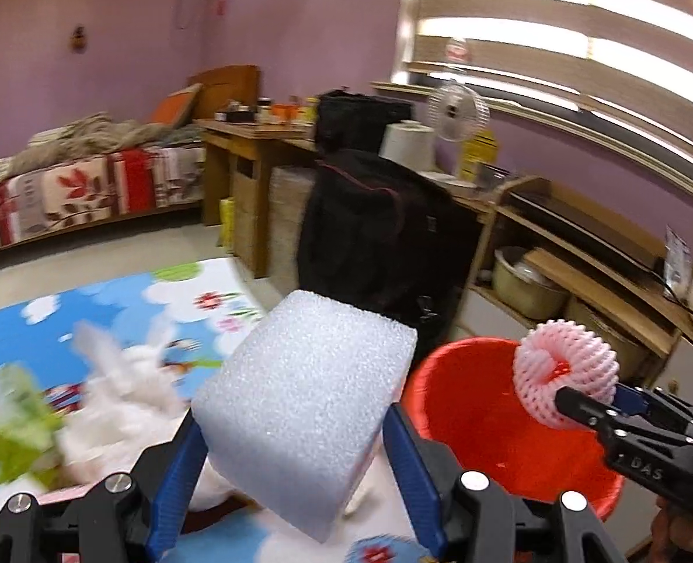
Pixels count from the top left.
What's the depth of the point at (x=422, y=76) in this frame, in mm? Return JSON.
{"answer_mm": 1255}
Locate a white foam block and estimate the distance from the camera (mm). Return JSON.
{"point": [303, 406], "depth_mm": 93}
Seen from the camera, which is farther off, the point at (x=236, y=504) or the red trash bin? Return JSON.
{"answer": "red trash bin"}
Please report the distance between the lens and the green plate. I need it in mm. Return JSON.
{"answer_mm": null}
